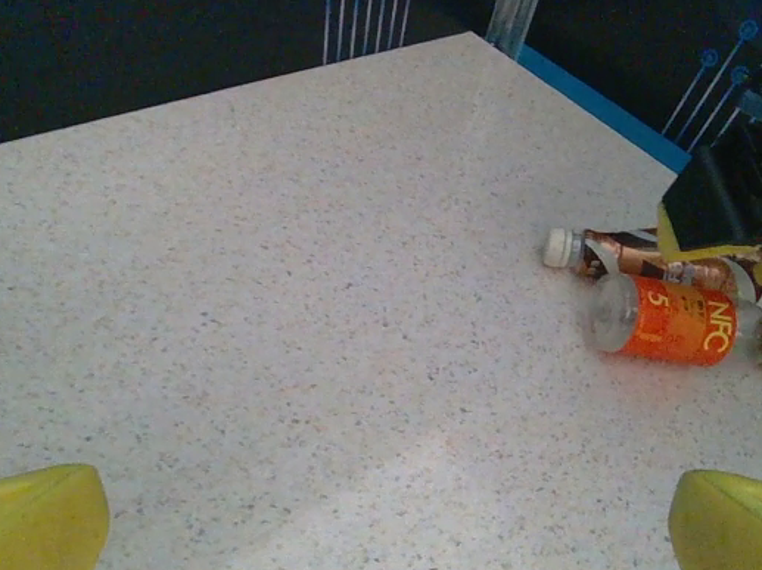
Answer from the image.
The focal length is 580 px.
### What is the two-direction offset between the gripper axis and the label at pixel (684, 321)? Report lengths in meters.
right by 0.204, down by 0.126

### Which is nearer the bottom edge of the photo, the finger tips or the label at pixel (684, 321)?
the finger tips

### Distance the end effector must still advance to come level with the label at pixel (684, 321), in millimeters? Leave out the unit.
275

